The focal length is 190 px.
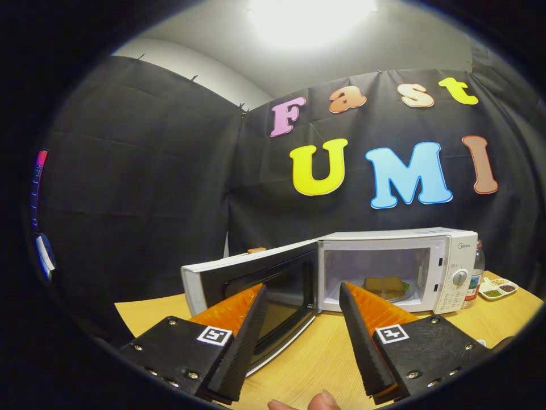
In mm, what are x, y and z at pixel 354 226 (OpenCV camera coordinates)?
(335, 101, 712)

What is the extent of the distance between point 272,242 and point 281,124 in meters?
0.81

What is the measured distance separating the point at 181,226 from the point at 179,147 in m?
0.50

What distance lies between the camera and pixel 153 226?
2.613 ft

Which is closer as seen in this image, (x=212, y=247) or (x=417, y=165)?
(x=417, y=165)

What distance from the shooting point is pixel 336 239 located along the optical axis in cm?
37.6

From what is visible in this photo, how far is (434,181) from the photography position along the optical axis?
0.52 metres

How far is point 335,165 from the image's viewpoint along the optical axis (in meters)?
0.81

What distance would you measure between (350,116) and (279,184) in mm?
557

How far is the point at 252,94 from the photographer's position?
1890mm

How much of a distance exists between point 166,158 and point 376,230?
3.597ft

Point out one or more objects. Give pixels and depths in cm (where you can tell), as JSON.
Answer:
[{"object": "white microwave", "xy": [447, 250], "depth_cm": 24.1}, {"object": "bottle", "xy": [475, 276]}, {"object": "small white divided dish", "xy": [497, 288]}, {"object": "wooden table", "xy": [311, 359]}]

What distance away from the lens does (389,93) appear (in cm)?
66.4

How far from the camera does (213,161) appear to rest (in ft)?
3.58

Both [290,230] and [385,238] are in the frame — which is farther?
[290,230]

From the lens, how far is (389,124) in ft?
2.16

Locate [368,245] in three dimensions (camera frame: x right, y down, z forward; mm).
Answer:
(193, 95, 336)

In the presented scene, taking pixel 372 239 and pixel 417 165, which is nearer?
pixel 372 239
